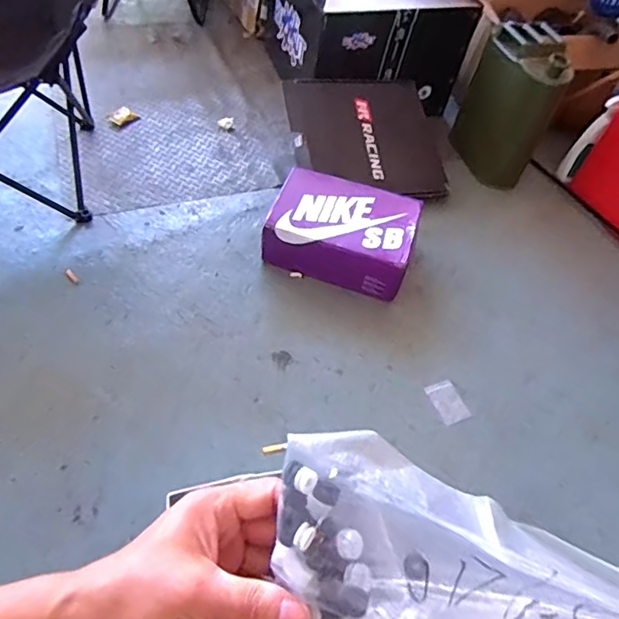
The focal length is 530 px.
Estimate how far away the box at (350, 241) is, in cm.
122.3
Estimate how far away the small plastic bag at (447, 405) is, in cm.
102.4
